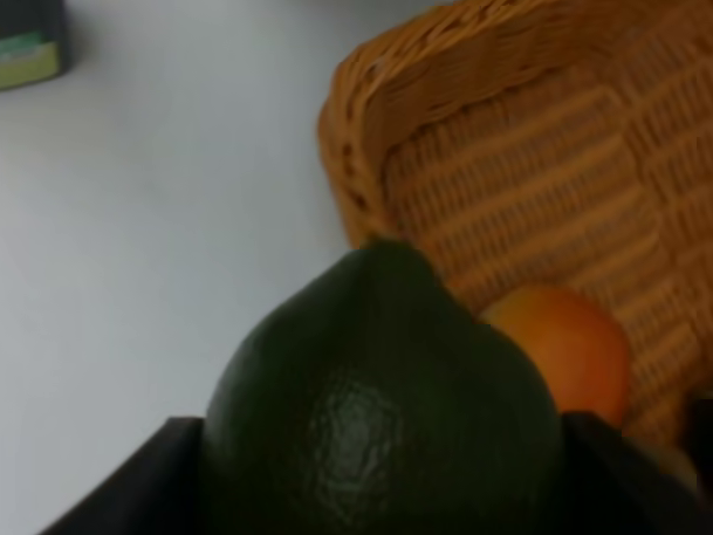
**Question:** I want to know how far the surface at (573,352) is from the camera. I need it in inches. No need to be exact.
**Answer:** 11

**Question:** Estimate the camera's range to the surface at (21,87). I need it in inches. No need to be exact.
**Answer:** 11

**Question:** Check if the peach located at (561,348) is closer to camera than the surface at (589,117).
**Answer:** Yes.

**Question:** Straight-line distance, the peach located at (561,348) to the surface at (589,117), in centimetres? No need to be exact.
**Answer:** 13

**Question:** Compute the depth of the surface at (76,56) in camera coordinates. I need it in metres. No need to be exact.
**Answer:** 0.28

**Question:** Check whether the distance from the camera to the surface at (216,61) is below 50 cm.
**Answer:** Yes.

